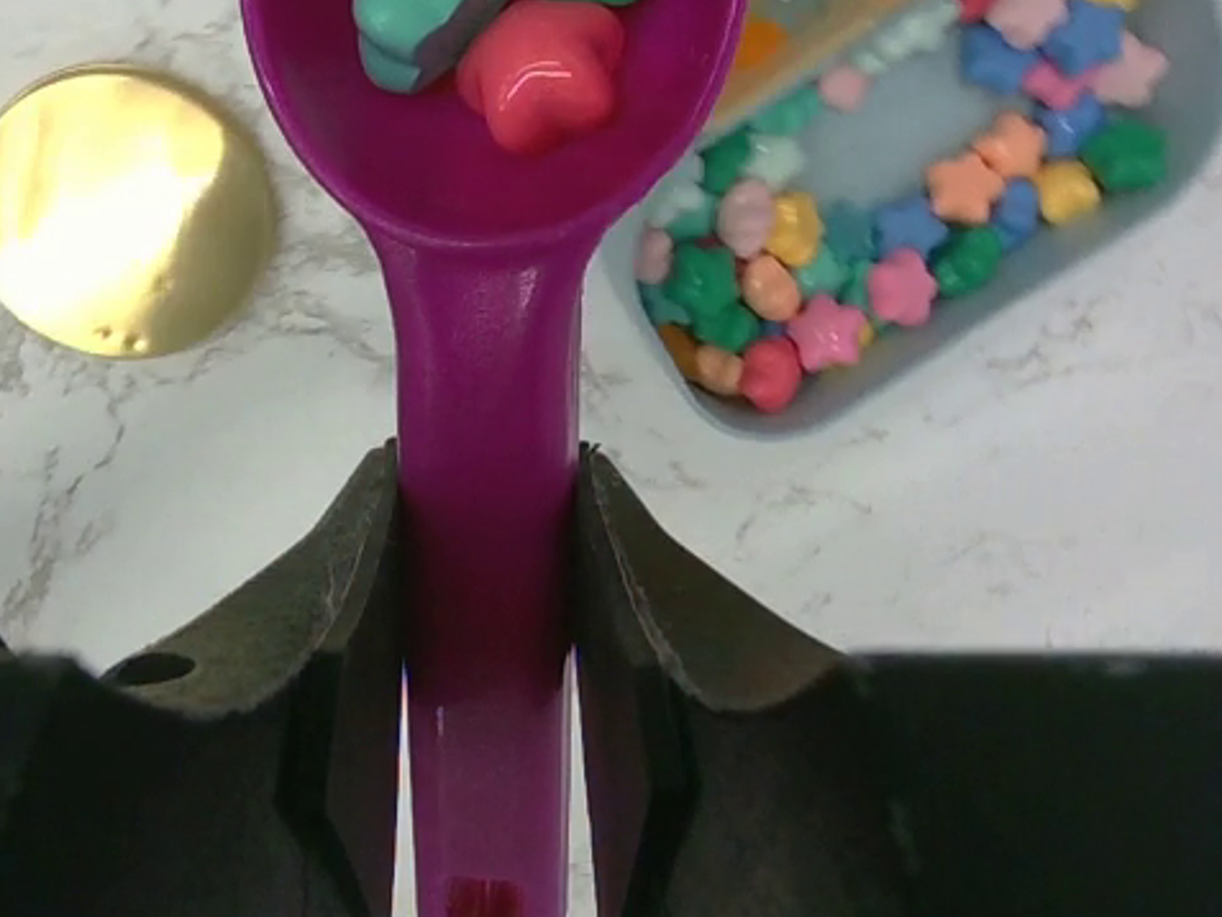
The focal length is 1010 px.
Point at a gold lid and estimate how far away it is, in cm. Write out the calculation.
Pixel: (119, 206)
Endpoints: (56, 339), (183, 85)
Span in pixels = sqrt((183 - 56)**2 + (339 - 85)**2) = 284 px
Actual span ~ 8.2 cm
Depth = focal length * actual span / span in pixels = 1010 * 8.2 / 284 = 29.2 cm
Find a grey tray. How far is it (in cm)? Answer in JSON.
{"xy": [872, 154], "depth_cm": 32.2}
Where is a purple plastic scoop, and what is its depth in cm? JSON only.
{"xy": [485, 236], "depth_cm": 11.1}
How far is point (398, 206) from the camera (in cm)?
11.3
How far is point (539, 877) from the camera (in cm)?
14.2
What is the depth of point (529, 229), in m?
0.11
